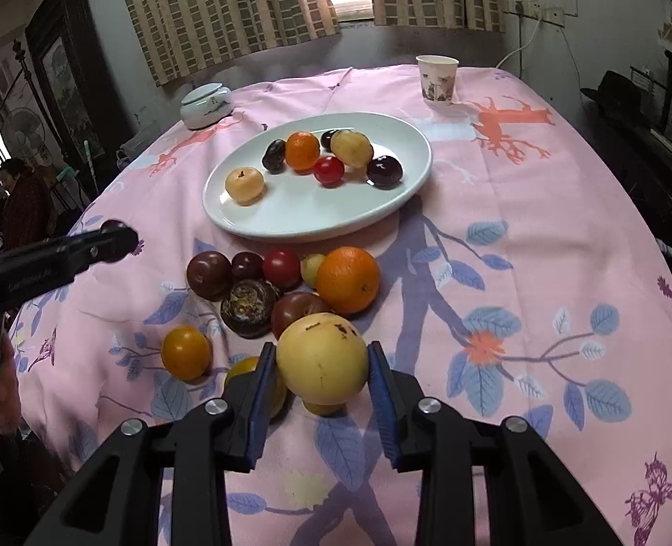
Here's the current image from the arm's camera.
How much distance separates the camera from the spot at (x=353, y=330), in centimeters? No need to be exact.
11cm
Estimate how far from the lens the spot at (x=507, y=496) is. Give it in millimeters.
45mm
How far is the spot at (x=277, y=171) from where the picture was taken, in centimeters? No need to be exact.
35cm
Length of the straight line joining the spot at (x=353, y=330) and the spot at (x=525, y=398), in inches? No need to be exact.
5in
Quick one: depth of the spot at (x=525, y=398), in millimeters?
142mm
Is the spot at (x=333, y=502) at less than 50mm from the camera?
no
